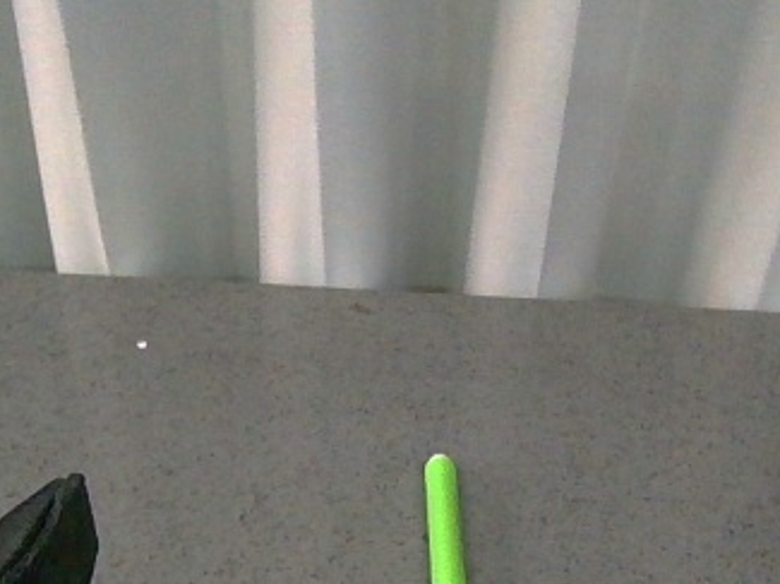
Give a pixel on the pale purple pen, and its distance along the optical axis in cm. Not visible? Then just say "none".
none
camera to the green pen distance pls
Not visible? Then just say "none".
43.8 cm.
